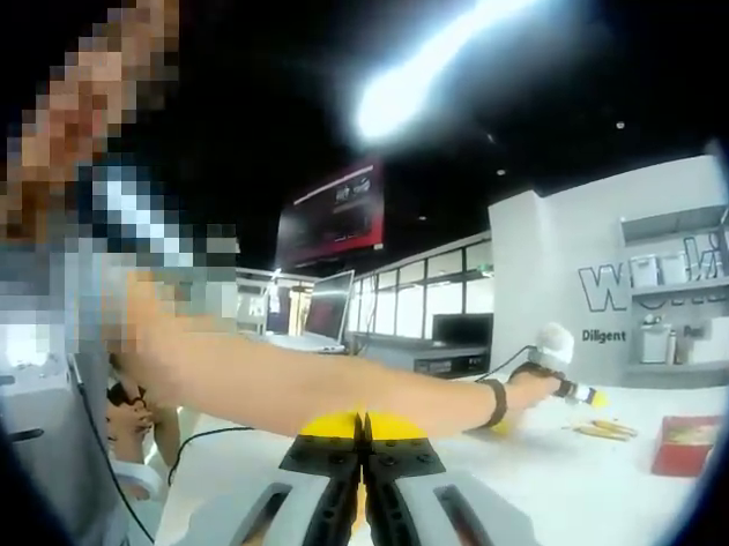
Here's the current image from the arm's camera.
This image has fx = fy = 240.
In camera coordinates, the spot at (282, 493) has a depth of 0.044m.
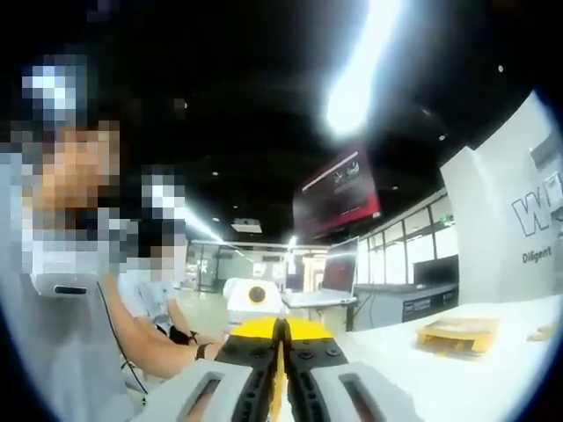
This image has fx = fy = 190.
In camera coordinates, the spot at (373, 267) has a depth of 4.802m.
